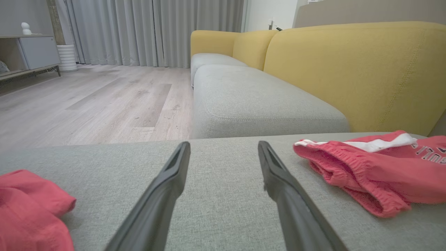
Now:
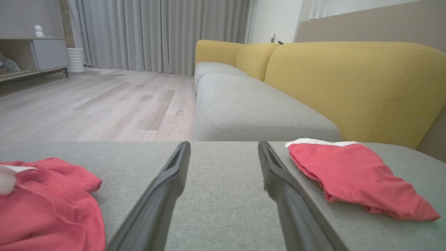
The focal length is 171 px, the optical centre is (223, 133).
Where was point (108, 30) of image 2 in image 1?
[98, 25]
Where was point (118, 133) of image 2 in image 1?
[114, 131]
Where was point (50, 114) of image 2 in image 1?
[42, 115]
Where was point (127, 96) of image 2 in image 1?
[121, 92]
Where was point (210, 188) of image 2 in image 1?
[212, 199]
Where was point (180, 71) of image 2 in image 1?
[176, 65]
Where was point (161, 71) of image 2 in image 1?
[156, 65]
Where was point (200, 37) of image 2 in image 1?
[195, 28]
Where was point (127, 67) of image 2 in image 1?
[120, 63]
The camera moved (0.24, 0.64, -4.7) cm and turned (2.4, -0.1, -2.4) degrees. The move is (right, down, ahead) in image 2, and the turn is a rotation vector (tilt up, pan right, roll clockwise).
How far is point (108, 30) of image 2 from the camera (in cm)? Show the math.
Same point in image 1: (98, 25)
Lens distortion: too large to triangulate
Depth by eye ≈ 289.6 cm
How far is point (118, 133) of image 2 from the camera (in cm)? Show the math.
Same point in image 1: (114, 131)
Lens distortion: small
With the camera's turn undone = (114, 131) rotated by (-2.4, 0.1, 2.4) degrees = (114, 134)
Disparity in x = 114 - 118 = -4 px, too small to triangulate
Depth by eye ≈ 107.1 cm
